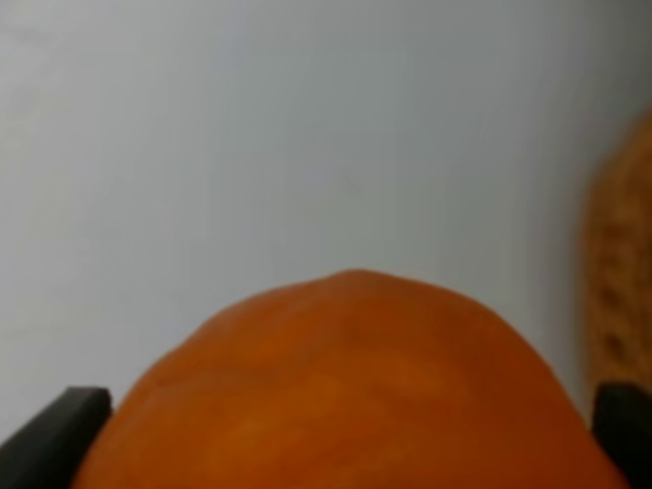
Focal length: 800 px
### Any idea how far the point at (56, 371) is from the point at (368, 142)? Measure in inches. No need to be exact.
5 in

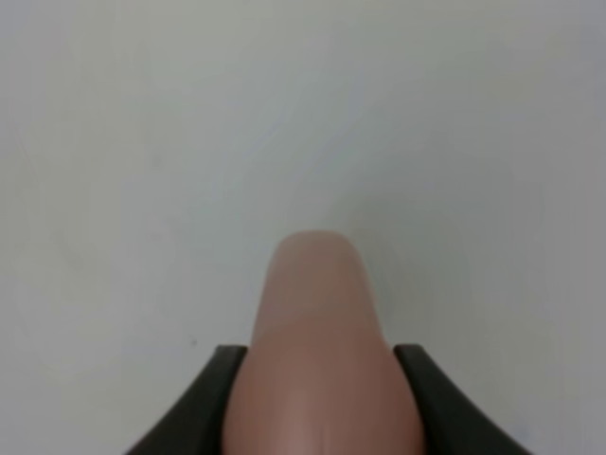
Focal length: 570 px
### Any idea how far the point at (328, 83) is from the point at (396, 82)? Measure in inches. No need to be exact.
1 in

